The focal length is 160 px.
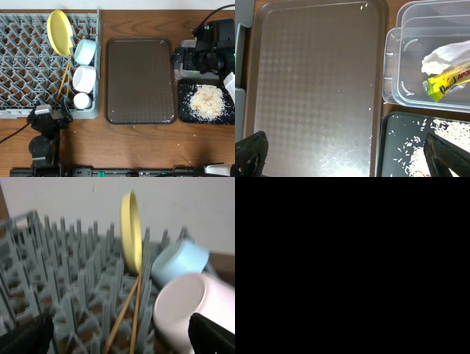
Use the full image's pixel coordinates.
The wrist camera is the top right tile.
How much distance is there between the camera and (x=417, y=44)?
0.960 ft

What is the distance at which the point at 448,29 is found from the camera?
0.28m

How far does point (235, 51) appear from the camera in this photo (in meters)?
0.34

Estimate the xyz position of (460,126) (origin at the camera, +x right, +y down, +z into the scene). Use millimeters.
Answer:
(180, 64, 275)

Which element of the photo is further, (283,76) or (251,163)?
(283,76)

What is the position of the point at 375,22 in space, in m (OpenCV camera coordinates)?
(0.044, -0.128, 0.311)

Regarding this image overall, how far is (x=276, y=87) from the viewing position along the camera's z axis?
1.149ft

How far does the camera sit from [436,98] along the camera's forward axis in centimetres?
25.1

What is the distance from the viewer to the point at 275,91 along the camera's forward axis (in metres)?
0.35

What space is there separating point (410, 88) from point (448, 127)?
9.0 centimetres

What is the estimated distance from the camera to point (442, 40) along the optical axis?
285 mm

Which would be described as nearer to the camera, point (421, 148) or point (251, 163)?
point (251, 163)

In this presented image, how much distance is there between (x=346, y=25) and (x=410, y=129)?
0.23 meters

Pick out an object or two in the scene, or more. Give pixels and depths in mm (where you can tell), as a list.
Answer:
- clear plastic box (394, 73)
- green-and-orange snack wrapper (463, 76): 242 mm

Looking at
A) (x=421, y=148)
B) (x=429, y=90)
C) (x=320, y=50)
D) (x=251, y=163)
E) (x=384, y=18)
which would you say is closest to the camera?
(x=251, y=163)

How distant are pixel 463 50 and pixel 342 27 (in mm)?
219

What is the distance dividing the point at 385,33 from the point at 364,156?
0.24 m

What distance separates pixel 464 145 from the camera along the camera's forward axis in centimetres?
27.2
